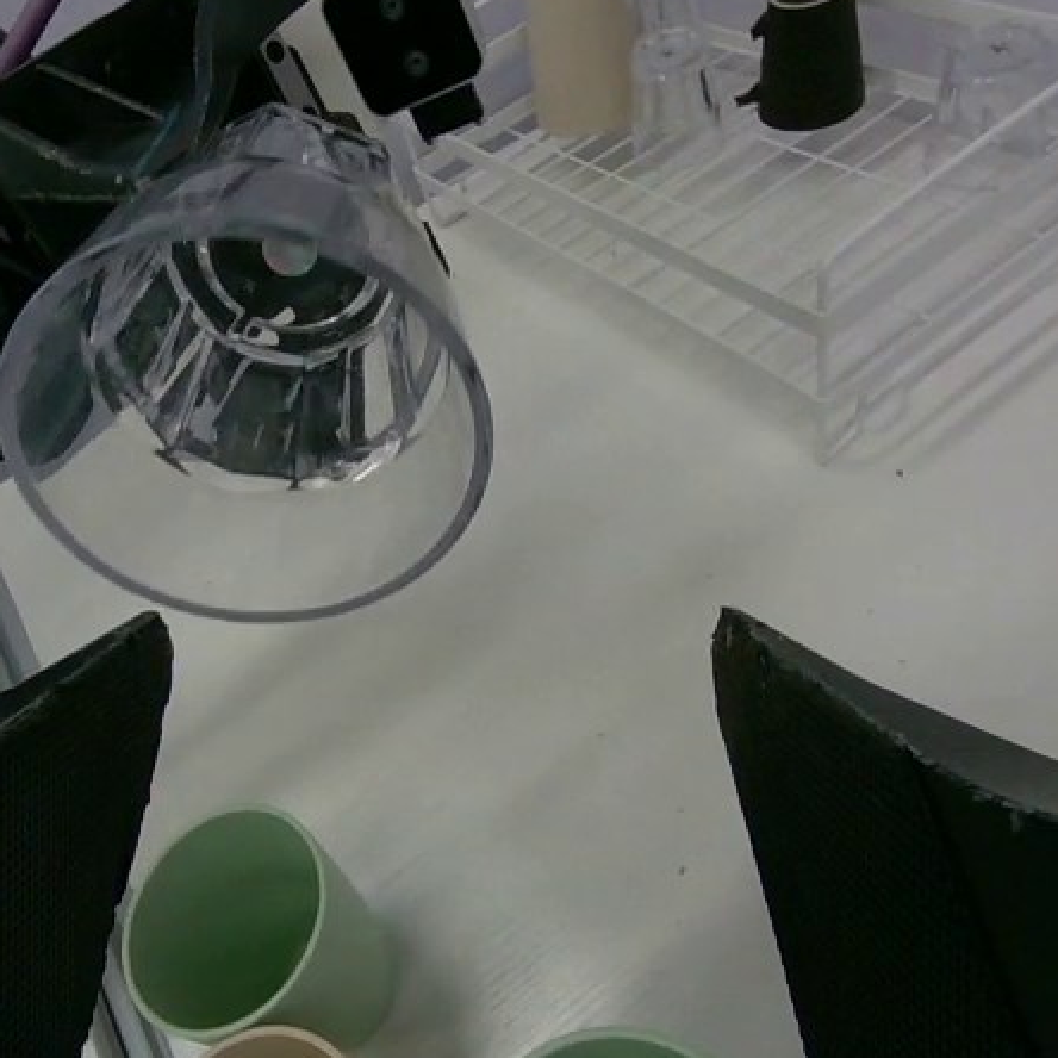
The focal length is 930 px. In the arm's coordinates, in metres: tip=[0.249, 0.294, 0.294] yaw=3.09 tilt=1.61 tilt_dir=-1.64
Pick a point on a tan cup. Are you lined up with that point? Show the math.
Tan cup: at (308, 1049)
Spot straight below the gripper: (649, 1054)
Gap right in the picture ≈ -0.097 m
Gap up in the picture ≈ -0.012 m
Picture right, in the arm's axes = (cos(yaw), sin(yaw)) = (cos(3.09), sin(3.09)) = (-0.999, 0.052)
Picture up, in the arm's axes = (-sin(yaw), cos(yaw)) = (-0.052, -0.999)
Move = gap right · picture right + gap up · picture up = -0.097 · (-0.999, 0.052) + (-0.012) · (-0.052, -0.999) = (0.098, 0.007) m
Goal = tip + move = (0.249, 0.294) + (0.098, 0.007) = (0.347, 0.301) m
Length of the move = √(0.098² + 0.007²) = 0.098 m
Lined up (within 0.02 m)? 0.098 ≥ 0.02, so no
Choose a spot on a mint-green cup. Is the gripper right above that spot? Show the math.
Mint-green cup: at (246, 935)
Spot straight below the gripper: (649, 1054)
Gap right in the picture ≈ -0.148 m
Gap up in the picture ≈ 0.043 m
Picture right, in the arm's axes = (cos(yaw), sin(yaw)) = (cos(3.09), sin(3.09)) = (-0.999, 0.052)
Picture up, in the arm's axes = (-sin(yaw), cos(yaw)) = (-0.052, -0.999)
Move = gap right · picture right + gap up · picture up = -0.148 · (-0.999, 0.052) + 0.043 · (-0.052, -0.999) = (0.146, -0.051) m
Goal = tip + move = (0.249, 0.294) + (0.146, -0.051) = (0.395, 0.243) m
Length of the move = √(0.146² + (-0.051)²) = 0.155 m
Lined up (within 0.02 m)? 0.155 ≥ 0.02, so no
